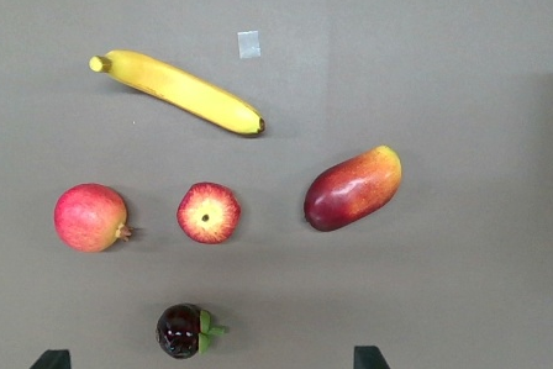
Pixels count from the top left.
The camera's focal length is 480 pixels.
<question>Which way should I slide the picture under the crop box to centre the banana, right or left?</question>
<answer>Right.</answer>
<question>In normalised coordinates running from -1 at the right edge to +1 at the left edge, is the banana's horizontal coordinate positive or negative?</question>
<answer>Positive.</answer>
